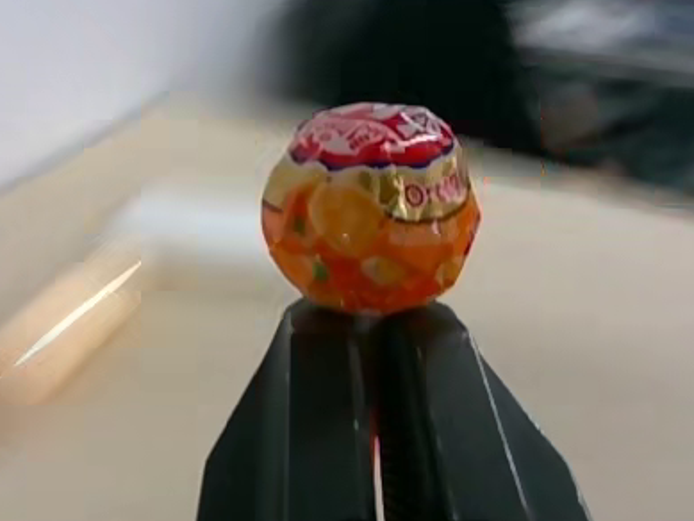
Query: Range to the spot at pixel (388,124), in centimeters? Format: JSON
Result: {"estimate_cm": 8.7}
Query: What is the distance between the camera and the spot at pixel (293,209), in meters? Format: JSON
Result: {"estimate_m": 0.085}
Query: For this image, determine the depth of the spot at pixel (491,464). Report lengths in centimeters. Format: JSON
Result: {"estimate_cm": 6.4}
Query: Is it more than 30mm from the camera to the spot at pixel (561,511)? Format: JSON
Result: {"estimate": true}
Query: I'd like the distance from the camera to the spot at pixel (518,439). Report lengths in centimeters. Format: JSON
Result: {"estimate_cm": 6.7}
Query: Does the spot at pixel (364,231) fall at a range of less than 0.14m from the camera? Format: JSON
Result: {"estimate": true}
